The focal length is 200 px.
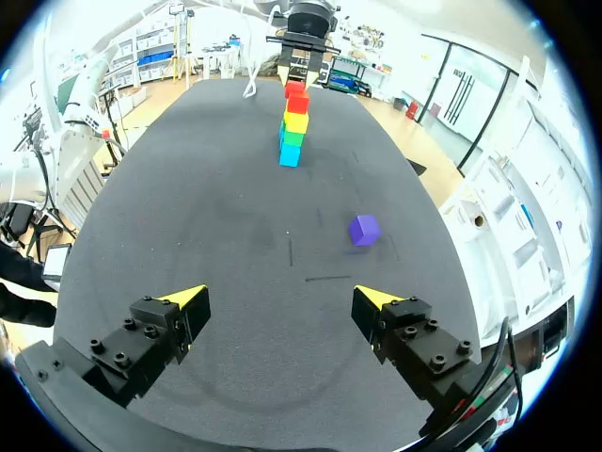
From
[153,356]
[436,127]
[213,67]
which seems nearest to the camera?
[153,356]

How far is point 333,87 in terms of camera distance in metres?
3.20

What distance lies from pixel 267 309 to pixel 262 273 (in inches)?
1.61

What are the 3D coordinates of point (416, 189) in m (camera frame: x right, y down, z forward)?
(0.276, -0.065, 0.365)

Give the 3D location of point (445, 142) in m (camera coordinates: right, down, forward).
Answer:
(3.126, -1.540, 2.826)

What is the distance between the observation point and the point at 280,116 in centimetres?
45.3

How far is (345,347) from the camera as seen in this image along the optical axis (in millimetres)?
172

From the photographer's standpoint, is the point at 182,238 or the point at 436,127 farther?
the point at 436,127

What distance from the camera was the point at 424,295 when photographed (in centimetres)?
21.9

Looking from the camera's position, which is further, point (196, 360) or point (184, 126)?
point (184, 126)

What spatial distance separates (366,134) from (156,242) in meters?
0.53

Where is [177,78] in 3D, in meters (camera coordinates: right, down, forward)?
(-2.315, -2.937, 2.867)

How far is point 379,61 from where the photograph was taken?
2.94 metres

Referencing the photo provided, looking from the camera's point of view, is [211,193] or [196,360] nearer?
[196,360]

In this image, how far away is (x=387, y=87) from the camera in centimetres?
339.0

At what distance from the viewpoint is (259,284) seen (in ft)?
0.67

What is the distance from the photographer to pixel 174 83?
106.40 inches

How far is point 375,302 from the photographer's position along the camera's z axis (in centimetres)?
7.8

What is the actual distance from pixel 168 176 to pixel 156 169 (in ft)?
0.13

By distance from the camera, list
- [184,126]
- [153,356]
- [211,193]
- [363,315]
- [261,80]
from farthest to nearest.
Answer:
[261,80]
[184,126]
[211,193]
[363,315]
[153,356]

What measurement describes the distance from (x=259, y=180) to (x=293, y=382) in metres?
0.27

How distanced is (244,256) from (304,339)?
113 mm

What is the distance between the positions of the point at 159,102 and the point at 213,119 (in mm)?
2905
